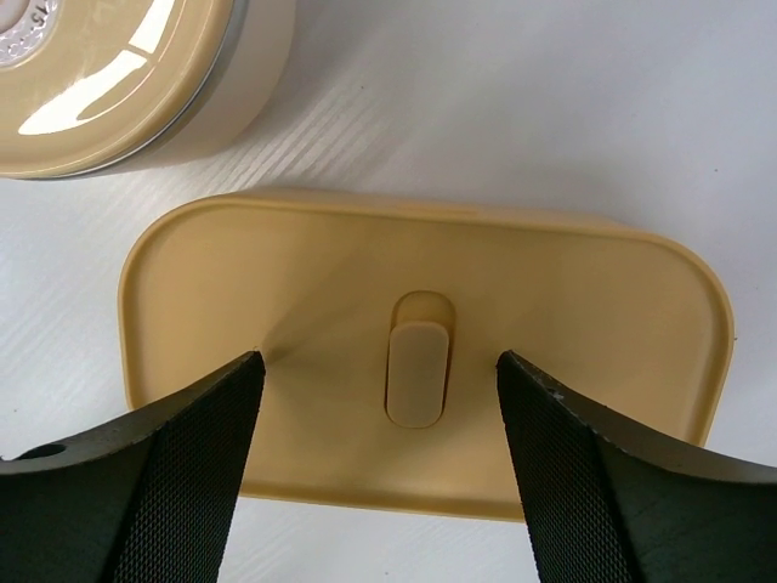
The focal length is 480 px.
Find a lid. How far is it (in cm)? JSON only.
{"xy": [381, 312], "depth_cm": 14.2}
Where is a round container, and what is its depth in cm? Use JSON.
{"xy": [117, 85], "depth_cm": 10.5}
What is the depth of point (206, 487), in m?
0.101
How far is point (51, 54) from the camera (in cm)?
10.4
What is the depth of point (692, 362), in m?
0.144
